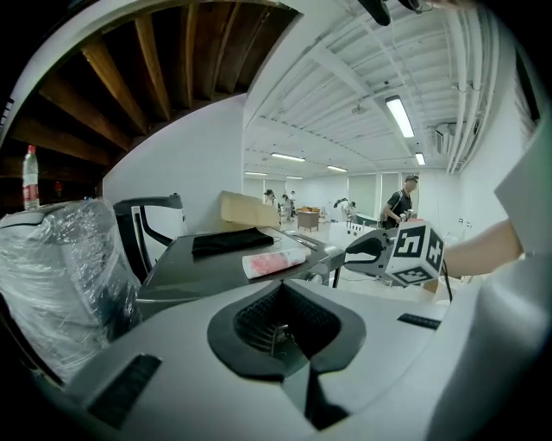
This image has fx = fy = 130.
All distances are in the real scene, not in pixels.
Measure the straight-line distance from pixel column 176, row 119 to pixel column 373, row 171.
Roughly 260.1 inches.
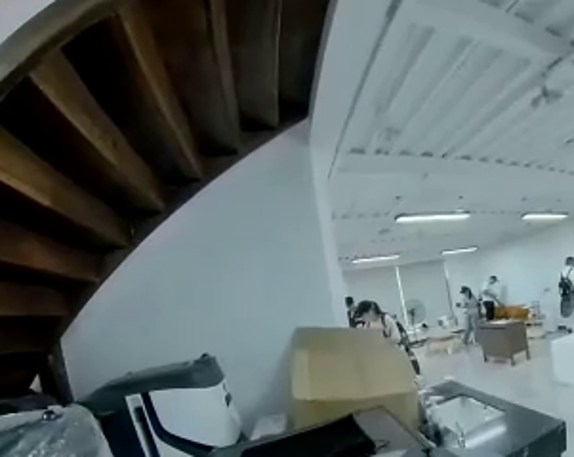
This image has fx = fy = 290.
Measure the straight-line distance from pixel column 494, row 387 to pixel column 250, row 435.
Roughly 128.4 inches.
